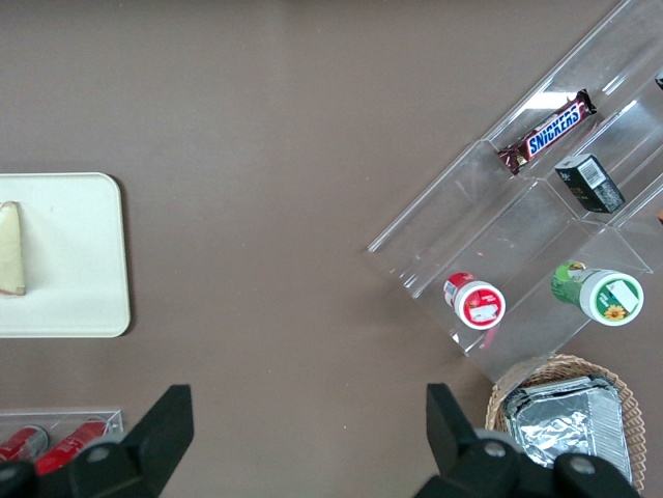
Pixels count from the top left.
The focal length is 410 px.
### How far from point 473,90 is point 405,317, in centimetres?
About 34.5 cm, straight-line.

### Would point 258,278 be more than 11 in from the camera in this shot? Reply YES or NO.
YES

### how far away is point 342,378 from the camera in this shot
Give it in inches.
Roughly 25.5 in.

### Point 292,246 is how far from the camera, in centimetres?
62.3 cm or so.

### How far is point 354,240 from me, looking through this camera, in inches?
Somewhere near 24.3 in.

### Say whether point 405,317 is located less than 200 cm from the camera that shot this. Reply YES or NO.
YES

